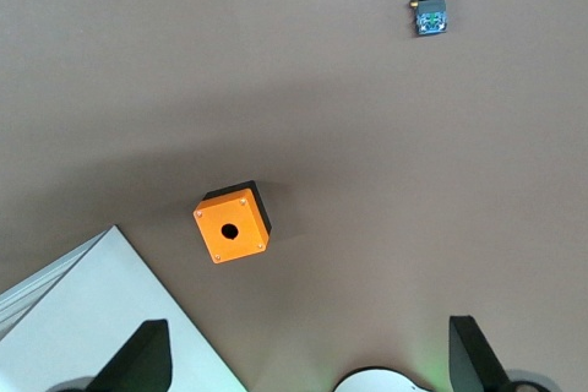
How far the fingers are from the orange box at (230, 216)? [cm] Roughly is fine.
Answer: Roughly 45 centimetres.
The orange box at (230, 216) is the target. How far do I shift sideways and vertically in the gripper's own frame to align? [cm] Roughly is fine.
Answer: Left by 12 centimetres, then down by 7 centimetres.
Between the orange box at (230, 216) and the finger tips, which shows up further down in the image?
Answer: The finger tips.
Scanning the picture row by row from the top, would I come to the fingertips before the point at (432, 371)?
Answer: Yes.
